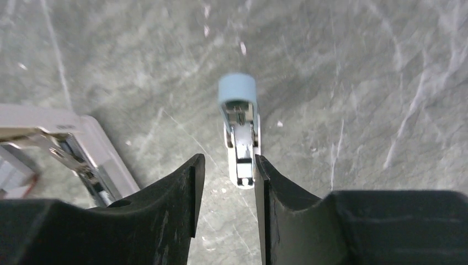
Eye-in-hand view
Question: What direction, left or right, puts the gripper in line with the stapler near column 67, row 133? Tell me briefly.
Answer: Confirmed: left.

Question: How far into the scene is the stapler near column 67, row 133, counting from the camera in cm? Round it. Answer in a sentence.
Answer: It's 18 cm away.

